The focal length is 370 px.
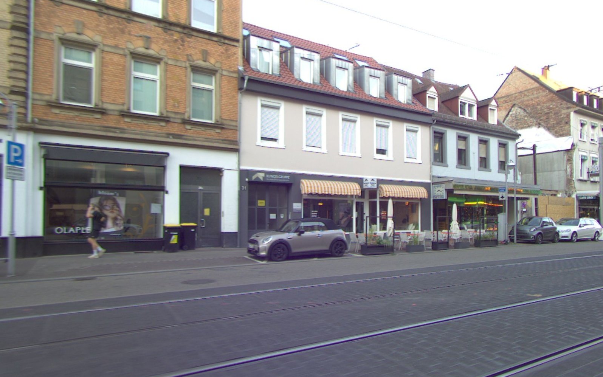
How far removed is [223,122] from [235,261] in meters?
6.92

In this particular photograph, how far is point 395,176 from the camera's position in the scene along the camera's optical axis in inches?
839

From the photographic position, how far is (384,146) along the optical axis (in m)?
21.4

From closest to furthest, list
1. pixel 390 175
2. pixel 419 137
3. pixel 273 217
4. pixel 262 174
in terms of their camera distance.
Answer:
pixel 262 174
pixel 273 217
pixel 390 175
pixel 419 137

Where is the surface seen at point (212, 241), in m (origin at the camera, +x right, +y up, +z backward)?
(-3.91, -2.22, -16.40)

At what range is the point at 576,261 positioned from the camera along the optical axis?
1033 centimetres

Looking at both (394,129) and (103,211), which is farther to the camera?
(394,129)

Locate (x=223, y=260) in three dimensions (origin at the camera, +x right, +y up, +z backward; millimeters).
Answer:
(-2537, -2242, -12080)

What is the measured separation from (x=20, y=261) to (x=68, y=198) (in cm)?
828

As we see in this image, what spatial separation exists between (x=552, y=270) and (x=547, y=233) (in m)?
15.4

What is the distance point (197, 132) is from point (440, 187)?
14299 millimetres

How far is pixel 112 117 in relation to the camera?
14418 millimetres

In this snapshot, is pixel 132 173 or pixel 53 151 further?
pixel 132 173

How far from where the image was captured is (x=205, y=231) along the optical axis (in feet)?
53.5

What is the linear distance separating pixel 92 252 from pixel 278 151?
28.4 ft

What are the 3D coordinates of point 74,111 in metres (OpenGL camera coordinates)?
(-8.18, 2.66, -13.79)

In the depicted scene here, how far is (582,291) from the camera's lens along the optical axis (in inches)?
251

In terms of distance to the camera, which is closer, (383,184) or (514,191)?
(383,184)

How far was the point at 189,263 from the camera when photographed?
11.3 m

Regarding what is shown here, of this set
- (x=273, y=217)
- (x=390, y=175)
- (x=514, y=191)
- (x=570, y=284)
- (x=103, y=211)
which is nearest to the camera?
(x=570, y=284)

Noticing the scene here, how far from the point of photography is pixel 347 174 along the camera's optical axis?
1974cm

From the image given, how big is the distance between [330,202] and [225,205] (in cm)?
1058

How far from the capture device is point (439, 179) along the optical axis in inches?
871
